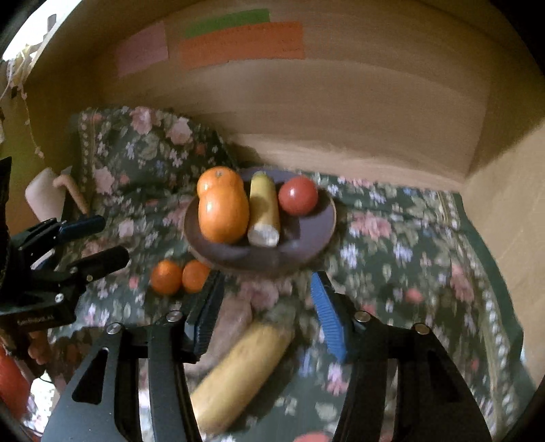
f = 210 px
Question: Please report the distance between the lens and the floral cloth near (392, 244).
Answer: 0.233 m

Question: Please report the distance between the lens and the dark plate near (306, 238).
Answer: 0.241 m

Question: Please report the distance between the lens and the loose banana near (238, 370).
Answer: 0.120 m

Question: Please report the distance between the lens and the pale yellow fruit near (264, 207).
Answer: 0.238 m

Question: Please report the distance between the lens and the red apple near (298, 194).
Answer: 0.245 m

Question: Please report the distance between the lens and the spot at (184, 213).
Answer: 0.267 m

